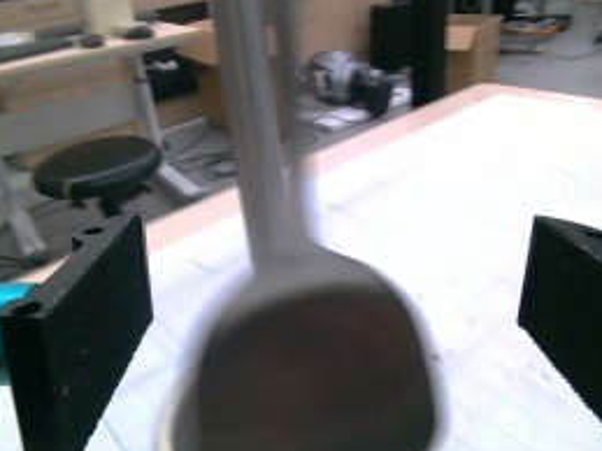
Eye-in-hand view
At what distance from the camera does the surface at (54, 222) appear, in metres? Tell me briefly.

Looking through the camera, the surface at (54, 222) is about 1.932 m away.

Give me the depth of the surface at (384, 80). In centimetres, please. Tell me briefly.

The camera sees the surface at (384, 80) at a depth of 250.2 cm.

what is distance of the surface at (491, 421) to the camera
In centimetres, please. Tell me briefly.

The range from the camera to the surface at (491, 421) is 26.8 cm.

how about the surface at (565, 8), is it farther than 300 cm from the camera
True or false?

true

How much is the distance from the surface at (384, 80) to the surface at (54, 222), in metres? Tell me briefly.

distance from the surface at (384, 80) to the surface at (54, 222) is roughly 1.646 m

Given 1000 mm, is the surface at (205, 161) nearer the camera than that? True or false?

false

